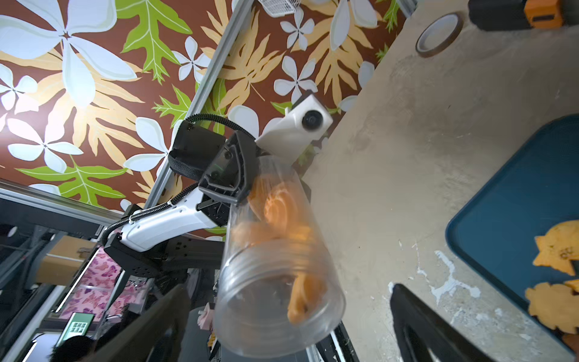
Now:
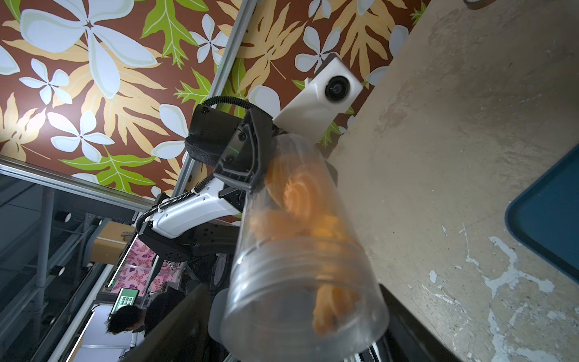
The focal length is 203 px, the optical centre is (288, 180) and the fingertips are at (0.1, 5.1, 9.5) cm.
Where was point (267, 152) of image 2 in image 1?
[252, 170]
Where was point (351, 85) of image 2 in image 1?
[323, 118]
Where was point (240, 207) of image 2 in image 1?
[218, 220]
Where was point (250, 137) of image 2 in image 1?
[236, 156]
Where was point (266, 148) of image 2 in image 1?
[251, 167]
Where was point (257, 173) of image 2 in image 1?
[243, 189]
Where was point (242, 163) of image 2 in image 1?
[227, 179]
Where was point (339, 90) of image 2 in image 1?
[313, 121]
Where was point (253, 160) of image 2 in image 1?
[239, 177]
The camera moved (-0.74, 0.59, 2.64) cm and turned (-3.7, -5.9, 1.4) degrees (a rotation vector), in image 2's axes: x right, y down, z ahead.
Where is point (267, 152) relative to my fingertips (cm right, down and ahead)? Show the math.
Same point in image 1: (252, 170)
Lens distortion: small, but non-square pixels can throw off triangulation
Estimated depth: about 14.2 cm
Right of the camera: about -1.4 cm
Down from the camera: about -1.8 cm
Offset = (right, down, depth) - fingertips = (-1.4, -1.8, 14.2) - (0.1, 5.1, 9.5) = (-1.5, -6.9, 4.7) cm
Is that point where the fingertips would close? no
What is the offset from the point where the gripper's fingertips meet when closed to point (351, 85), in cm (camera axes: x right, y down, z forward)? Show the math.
Same point in image 1: (323, 118)
Lens distortion: small, but non-square pixels can throw off triangulation
Estimated depth: about 17.3 cm
Right of the camera: about 5.4 cm
Down from the camera: about -7.5 cm
Offset = (right, down, depth) - fingertips = (5.4, -7.5, 17.3) - (0.1, 5.1, 9.5) = (5.3, -12.6, 7.8) cm
Is that point where the fingertips would close? no
